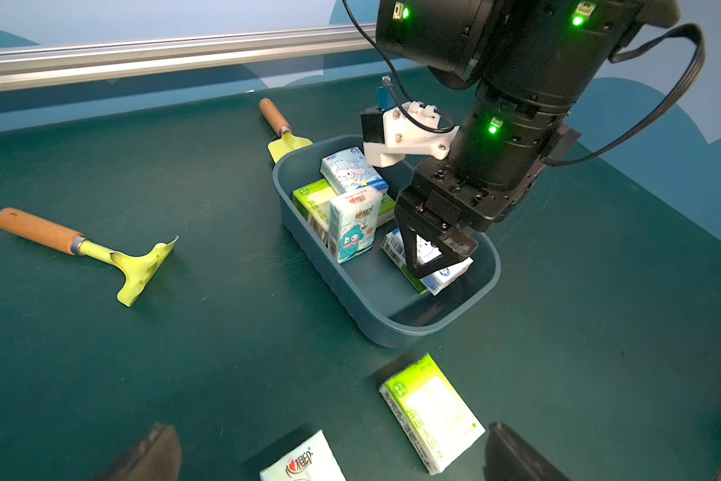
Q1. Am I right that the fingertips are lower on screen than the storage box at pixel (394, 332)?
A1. Yes

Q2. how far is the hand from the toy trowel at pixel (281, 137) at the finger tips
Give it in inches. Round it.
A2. 16 inches

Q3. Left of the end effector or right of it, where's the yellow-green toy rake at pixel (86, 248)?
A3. Left

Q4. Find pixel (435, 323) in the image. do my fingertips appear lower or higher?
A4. Lower

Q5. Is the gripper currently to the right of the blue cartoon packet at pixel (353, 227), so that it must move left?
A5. No

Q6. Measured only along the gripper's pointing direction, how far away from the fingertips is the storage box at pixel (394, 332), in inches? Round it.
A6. 6 inches

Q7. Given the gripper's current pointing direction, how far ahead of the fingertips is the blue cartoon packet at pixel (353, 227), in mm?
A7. 230 millimeters

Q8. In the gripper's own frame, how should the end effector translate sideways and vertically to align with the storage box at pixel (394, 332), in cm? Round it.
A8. 5 centimeters to the right, 9 centimeters down

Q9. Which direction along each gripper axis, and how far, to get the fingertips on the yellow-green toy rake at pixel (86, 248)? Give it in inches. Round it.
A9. 9 inches to the left, 2 inches down, 8 inches forward

